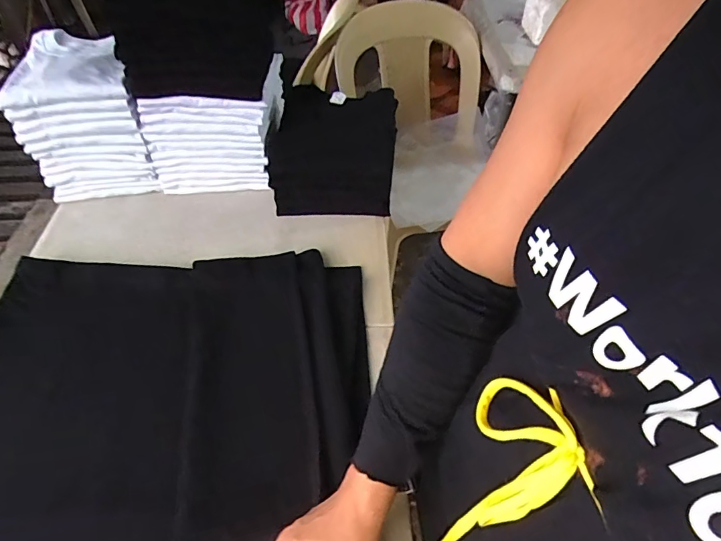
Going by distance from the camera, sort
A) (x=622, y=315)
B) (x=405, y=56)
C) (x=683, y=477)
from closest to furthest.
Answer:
(x=683, y=477) < (x=622, y=315) < (x=405, y=56)

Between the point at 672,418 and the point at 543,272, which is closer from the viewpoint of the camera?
the point at 672,418

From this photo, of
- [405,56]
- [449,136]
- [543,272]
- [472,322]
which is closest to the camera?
[543,272]

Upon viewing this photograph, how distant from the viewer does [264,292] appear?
27.52 inches

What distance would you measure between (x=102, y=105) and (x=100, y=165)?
0.122m

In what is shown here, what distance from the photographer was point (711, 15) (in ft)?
0.584

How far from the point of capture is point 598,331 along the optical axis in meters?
0.214

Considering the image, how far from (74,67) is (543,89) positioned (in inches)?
31.96

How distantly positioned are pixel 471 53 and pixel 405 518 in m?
1.385

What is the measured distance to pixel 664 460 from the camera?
0.178m

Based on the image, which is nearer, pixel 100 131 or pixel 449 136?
pixel 100 131

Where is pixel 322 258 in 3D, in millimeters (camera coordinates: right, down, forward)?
(-62, -20, 757)

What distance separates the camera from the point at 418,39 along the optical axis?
1.405m

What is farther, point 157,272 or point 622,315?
point 157,272

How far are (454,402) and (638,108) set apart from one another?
0.268 m

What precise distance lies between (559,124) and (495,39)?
4.324 feet

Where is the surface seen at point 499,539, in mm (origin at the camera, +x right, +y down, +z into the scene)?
(94, 183, 306)

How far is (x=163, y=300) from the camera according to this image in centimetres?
69.6

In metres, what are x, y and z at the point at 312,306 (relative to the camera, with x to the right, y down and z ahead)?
(-0.073, 0.055, 0.700)

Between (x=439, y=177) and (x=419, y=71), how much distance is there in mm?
357

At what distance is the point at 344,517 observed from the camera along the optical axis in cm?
38.0

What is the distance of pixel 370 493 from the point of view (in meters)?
0.378

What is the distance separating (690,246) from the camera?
6.64 inches
